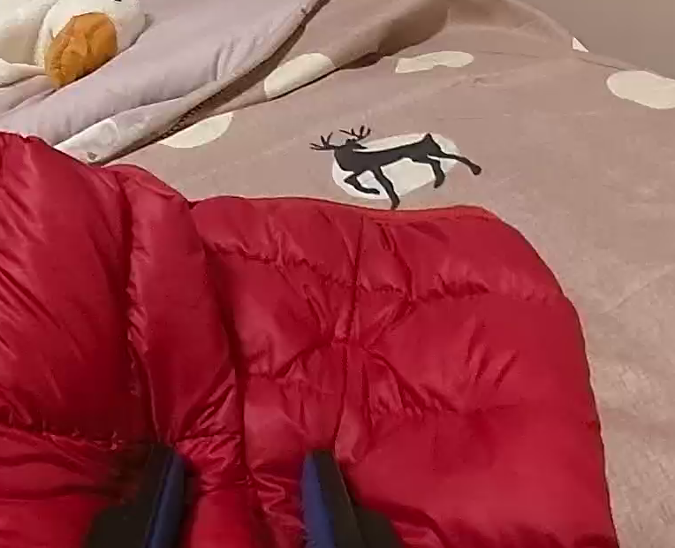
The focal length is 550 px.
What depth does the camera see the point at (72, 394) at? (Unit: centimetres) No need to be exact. 10 centimetres
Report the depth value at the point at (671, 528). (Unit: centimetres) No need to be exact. 10 centimetres
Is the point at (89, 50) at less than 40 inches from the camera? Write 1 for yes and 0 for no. 1
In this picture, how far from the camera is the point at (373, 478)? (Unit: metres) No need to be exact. 0.11 metres
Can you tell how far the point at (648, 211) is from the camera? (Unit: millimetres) 196 millimetres
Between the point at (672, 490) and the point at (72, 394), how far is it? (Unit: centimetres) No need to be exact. 14 centimetres
